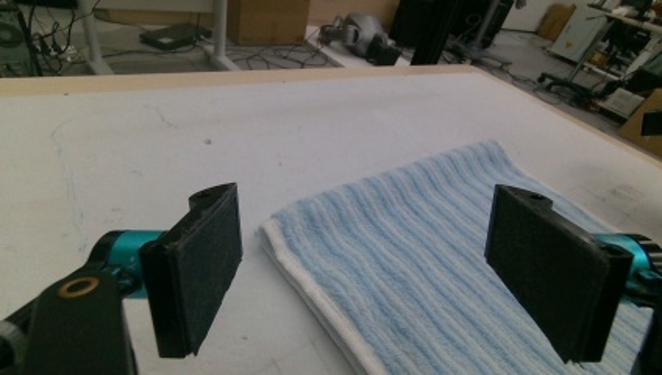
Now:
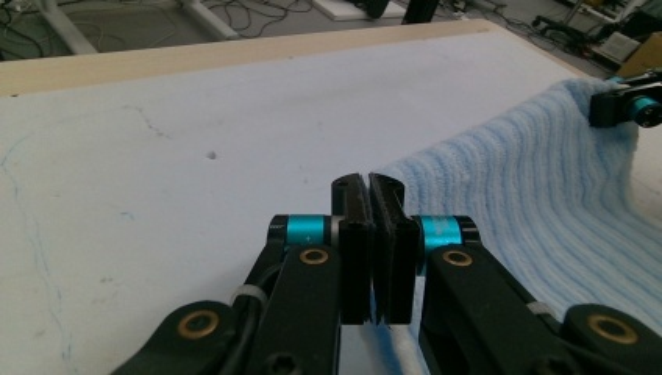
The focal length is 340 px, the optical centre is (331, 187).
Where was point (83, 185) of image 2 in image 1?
[107, 152]
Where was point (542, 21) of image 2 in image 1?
[547, 77]
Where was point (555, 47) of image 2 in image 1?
[560, 101]
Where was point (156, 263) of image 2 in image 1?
[154, 204]
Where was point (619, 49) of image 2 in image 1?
[624, 104]
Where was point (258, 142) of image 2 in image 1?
[246, 136]
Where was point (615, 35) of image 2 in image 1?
[619, 91]
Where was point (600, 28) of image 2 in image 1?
[604, 85]
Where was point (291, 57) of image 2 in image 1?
[284, 81]
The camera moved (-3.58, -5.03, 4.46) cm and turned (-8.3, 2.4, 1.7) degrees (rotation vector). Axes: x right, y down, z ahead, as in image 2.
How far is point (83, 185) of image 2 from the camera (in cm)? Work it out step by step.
In image 1: (107, 152)
Lens distortion: small
With the camera's turn undone = (107, 152) rotated by (8.3, -2.4, -1.7) degrees = (78, 107)
Shift in y = 107 - 185 = -78 px
Pixels from centre = 107 - 187 = -80 px
Depth = (focal length * move down - pixels from centre * move ahead) / shift = (340 * (-5.03) - (-80) * 4.46) / (-78) = (-1710.2 - (-356.8)) / (-78) = -1353.4 / (-78) = 17.4 cm
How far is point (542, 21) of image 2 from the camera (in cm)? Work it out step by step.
In image 1: (547, 77)
Lens distortion: small
With the camera's turn undone = (547, 77) rotated by (8.3, -2.4, -1.7) degrees = (536, 17)
Shift in x = 536 - 542 = -6 px, too small to triangulate
Depth by eye: about 310.3 cm
